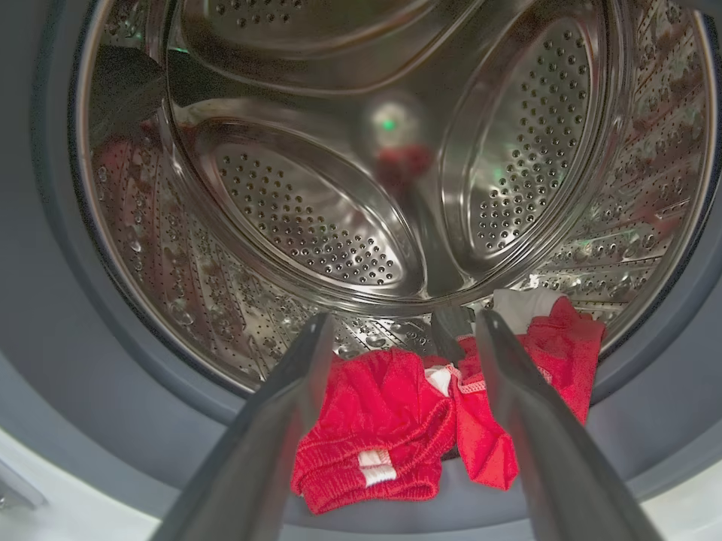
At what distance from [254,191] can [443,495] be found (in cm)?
35.1

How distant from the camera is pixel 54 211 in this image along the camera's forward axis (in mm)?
144

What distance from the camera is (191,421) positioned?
8.56 inches

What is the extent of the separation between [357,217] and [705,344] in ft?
1.202

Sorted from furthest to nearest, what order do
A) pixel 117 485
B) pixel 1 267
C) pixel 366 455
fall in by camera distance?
1. pixel 366 455
2. pixel 117 485
3. pixel 1 267

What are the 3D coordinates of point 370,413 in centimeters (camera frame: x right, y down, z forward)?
(0.7, 9.9, 25.3)

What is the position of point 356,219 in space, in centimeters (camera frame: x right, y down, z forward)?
(-0.4, -6.3, 46.0)

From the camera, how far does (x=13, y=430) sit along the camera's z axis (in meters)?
0.144

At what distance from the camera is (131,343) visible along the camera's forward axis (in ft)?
0.652

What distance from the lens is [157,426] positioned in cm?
19.8

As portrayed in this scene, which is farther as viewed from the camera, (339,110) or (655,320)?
(339,110)

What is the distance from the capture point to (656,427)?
0.537ft

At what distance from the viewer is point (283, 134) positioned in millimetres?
408

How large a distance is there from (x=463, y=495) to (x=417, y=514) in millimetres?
30

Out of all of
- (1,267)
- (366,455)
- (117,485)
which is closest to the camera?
(1,267)

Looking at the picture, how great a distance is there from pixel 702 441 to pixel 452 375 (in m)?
0.140

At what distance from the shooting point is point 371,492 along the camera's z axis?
22.2 cm

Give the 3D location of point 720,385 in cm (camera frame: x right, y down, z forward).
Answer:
(15.3, 5.0, 13.5)

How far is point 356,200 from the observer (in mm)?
451

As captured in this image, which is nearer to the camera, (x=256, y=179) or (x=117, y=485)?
(x=117, y=485)

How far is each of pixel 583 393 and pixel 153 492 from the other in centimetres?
23.5

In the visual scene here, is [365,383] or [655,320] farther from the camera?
[365,383]

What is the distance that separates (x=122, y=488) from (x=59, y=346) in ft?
0.231
